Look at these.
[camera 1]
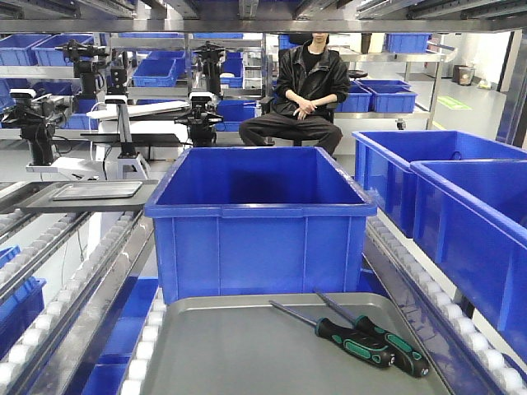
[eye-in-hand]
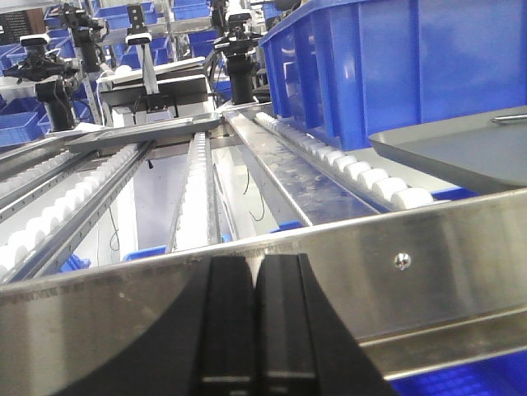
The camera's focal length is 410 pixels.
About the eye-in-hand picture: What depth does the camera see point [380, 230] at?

8.1 inches.

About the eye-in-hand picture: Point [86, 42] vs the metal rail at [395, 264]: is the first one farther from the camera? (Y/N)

Y.

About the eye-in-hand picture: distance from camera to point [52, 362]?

7.4 inches.

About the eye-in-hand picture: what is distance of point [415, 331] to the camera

8.5 inches.

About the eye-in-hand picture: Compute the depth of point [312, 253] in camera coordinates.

7.9 inches.

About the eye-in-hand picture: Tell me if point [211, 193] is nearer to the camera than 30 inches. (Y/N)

Y.

